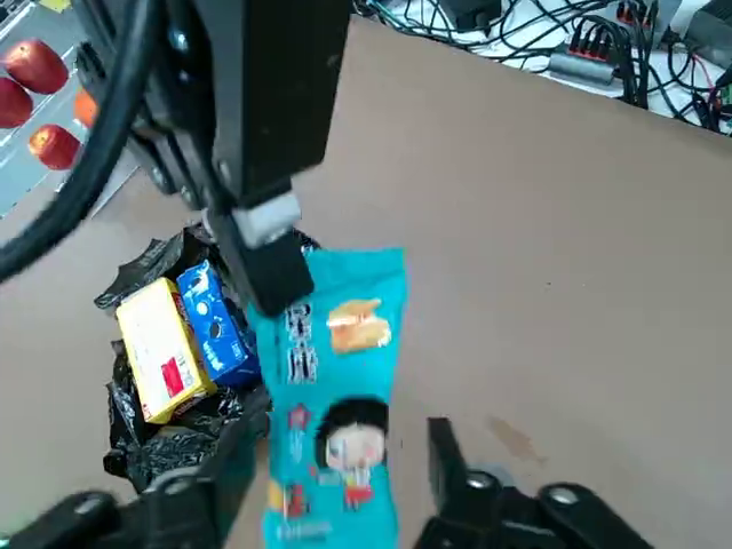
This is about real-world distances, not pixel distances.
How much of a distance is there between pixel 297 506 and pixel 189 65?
165 millimetres

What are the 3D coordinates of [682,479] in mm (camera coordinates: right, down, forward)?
(315, 204, 441)

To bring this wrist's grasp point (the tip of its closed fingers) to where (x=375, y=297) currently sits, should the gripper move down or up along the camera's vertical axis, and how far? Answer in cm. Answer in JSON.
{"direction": "up", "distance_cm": 4.5}

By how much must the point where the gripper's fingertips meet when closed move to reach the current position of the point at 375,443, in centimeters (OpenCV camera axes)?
(1.2, 1.4, 2.7)

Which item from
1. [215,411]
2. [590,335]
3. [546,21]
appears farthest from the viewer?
[546,21]

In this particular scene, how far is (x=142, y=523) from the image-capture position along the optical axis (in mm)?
94

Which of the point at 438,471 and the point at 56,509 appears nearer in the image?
the point at 56,509

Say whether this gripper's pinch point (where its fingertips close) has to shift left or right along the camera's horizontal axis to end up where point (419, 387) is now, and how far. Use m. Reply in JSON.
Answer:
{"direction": "right", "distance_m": 0.072}

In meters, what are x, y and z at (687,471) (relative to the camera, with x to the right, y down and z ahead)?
(0.322, 0.197, 0.442)

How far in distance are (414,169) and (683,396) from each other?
0.449m

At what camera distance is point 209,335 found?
1.931 feet

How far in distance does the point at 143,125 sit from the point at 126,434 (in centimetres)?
56.5

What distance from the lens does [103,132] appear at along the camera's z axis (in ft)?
0.367

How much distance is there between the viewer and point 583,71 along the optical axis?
659 mm

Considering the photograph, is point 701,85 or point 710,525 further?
point 701,85

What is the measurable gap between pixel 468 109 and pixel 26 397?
2.757ft

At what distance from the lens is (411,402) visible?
54.1 cm

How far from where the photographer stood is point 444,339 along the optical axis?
1.846 feet

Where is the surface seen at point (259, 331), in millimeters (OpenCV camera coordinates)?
(-47, 24, 192)

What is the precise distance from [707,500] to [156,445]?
1.967 ft

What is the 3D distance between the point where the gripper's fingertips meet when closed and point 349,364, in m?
0.037

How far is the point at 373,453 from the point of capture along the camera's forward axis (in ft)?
0.600

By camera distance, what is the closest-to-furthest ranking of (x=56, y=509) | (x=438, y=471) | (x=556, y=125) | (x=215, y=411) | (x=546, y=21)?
(x=56, y=509) → (x=438, y=471) → (x=215, y=411) → (x=556, y=125) → (x=546, y=21)

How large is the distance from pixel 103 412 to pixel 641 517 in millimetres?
698

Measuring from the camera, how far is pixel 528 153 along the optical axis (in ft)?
2.107

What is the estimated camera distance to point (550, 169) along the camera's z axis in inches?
24.50

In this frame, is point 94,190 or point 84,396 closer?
point 94,190
